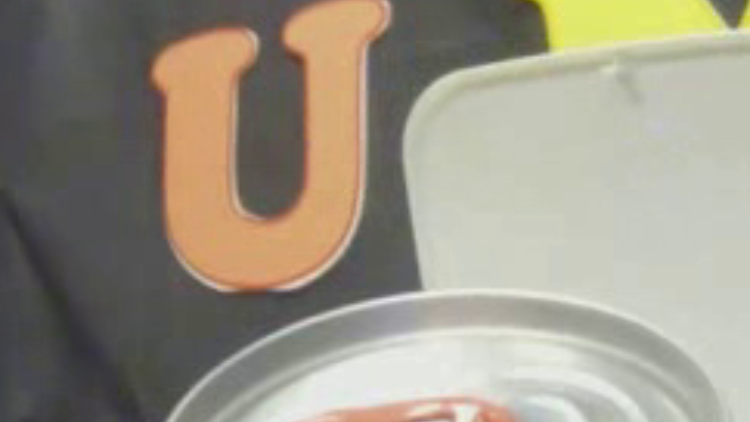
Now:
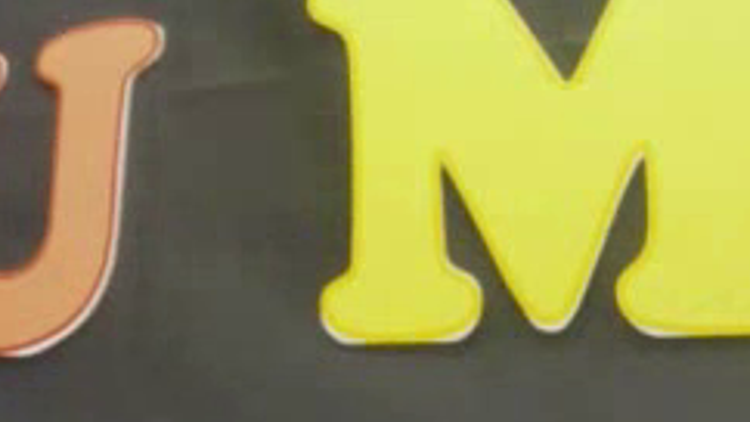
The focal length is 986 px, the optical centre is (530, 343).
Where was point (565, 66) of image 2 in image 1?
[731, 20]
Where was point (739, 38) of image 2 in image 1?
out of view
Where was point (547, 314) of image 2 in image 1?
hidden
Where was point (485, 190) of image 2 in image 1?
hidden
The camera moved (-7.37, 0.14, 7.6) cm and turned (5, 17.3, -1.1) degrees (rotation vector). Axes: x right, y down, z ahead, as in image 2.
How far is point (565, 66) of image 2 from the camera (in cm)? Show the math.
In image 1: (731, 20)
Lens distortion: too large to triangulate
Depth ≈ 58.2 cm
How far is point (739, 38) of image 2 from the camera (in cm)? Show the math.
In image 1: out of view, so can't triangulate
Depth ≈ 55.2 cm
